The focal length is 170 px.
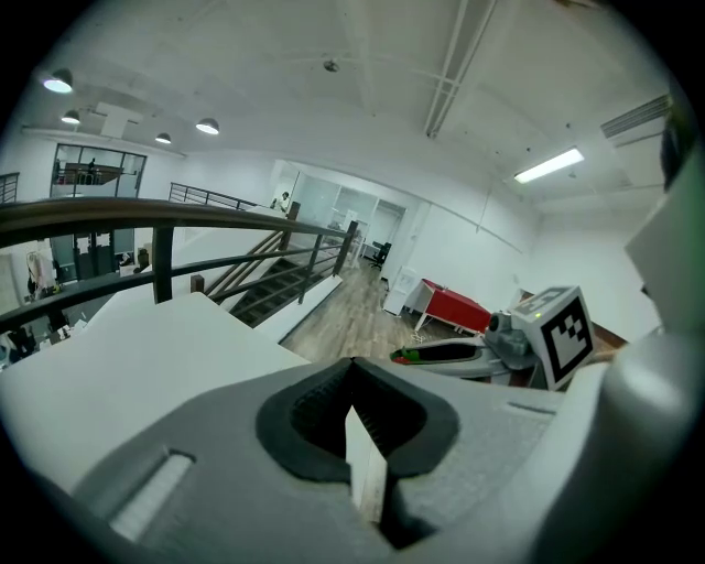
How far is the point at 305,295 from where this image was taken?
2136 mm

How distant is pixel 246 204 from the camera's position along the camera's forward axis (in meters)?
3.64

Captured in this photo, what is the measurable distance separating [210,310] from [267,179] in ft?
14.48

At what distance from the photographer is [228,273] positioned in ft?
7.78

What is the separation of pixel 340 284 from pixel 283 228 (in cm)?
251.4

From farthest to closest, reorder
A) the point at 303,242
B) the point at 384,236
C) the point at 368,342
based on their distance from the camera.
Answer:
the point at 384,236 → the point at 303,242 → the point at 368,342

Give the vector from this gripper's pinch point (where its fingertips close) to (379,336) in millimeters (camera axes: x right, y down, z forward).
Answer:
(347, 700, 1960)

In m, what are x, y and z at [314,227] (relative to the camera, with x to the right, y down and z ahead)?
(-0.331, -0.451, 1.406)

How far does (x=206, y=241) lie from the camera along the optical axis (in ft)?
5.82

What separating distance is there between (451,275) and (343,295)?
217.0 centimetres

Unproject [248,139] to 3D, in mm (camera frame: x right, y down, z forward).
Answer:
(-2659, -3584, 3089)

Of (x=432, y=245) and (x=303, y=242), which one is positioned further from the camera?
(x=303, y=242)

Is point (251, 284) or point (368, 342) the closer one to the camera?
point (251, 284)

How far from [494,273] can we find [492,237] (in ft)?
2.47

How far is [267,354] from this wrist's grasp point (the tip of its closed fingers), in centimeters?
35.5

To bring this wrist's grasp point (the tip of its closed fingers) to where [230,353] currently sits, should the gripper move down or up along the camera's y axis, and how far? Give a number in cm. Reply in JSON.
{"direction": "down", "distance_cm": 11.7}

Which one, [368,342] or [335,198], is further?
[335,198]

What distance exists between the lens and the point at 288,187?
15.746 feet

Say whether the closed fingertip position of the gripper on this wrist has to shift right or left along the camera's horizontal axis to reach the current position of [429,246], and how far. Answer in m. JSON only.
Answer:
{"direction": "right", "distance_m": 1.476}

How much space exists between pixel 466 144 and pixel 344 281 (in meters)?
3.85

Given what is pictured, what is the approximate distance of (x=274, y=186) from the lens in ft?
12.22

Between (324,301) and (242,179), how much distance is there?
409.9cm

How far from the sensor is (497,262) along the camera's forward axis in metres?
2.79

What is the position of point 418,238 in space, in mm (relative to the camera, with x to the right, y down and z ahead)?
(1263, -771, 3010)

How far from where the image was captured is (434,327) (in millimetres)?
2985

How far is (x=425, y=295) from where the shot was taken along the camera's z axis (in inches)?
123.58

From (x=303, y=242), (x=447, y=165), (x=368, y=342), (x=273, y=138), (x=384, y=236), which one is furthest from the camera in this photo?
(x=384, y=236)
